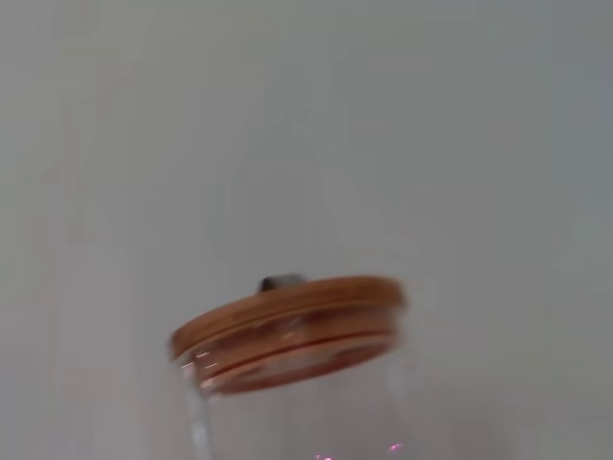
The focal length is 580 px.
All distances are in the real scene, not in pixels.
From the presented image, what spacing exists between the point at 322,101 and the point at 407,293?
0.185m

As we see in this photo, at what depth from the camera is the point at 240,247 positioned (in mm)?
521

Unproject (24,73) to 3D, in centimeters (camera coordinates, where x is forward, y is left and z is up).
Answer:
(60.6, 29.8, 16.4)

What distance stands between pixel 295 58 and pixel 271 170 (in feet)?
0.337

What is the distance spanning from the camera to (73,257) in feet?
1.842

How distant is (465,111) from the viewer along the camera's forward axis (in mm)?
463

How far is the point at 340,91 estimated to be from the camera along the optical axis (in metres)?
0.507

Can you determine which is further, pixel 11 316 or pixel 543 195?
pixel 11 316

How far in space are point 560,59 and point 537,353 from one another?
21.8 centimetres

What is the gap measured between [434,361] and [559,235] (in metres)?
0.130

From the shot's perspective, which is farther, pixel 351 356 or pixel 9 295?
pixel 9 295

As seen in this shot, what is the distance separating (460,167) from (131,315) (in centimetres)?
31.8

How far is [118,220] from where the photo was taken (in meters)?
0.558

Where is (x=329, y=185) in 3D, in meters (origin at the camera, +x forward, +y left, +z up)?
(0.499, -0.015, 0.040)

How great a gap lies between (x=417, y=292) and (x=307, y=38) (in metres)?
0.246

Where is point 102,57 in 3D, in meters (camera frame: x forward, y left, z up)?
(0.574, 0.206, 0.170)

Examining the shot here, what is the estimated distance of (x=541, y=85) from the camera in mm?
443

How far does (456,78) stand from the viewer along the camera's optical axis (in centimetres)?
47.0

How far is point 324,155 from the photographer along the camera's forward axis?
505 millimetres

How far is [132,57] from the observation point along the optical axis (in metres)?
0.567

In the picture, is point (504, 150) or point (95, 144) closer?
point (504, 150)
